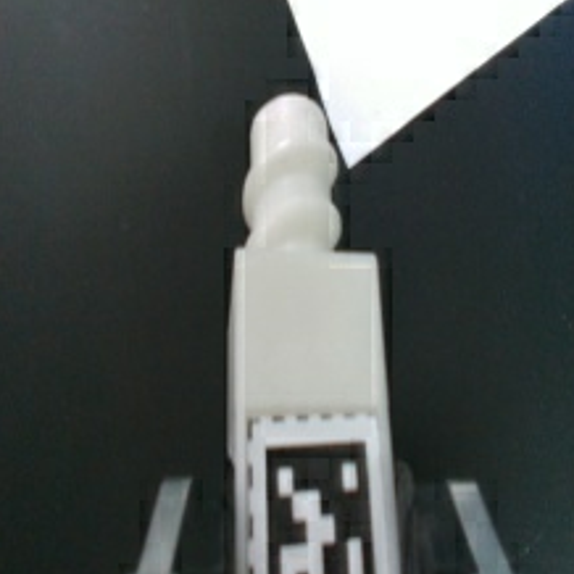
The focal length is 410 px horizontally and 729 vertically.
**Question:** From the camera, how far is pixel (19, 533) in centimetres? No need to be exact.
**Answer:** 9

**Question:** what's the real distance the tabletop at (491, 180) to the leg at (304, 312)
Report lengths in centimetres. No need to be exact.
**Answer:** 9

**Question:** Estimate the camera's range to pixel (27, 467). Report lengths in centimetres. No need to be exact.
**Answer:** 9

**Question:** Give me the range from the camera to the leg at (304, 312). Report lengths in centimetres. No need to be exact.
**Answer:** 8

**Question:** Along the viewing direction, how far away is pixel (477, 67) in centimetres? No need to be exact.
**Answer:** 15

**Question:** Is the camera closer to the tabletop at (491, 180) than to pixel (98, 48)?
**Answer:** no

